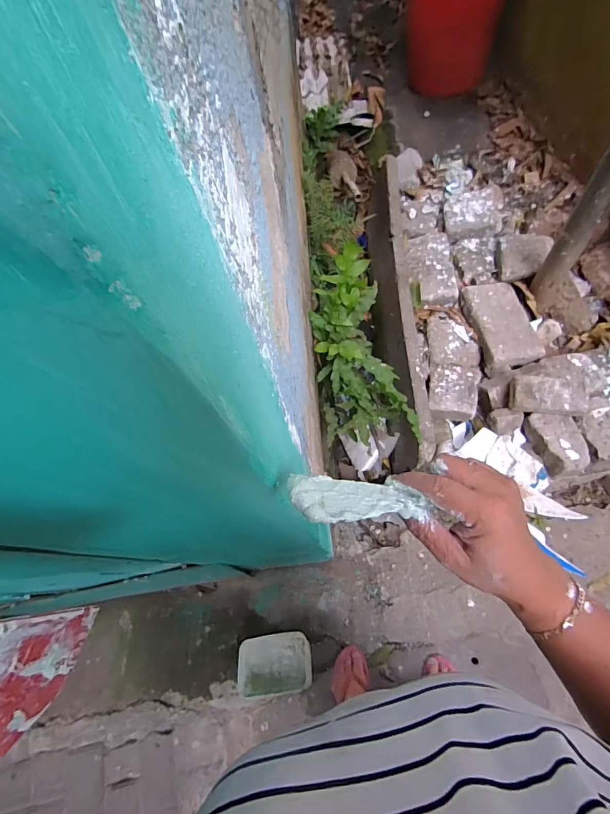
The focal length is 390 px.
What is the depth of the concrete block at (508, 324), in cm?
141.9
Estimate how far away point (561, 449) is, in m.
1.169
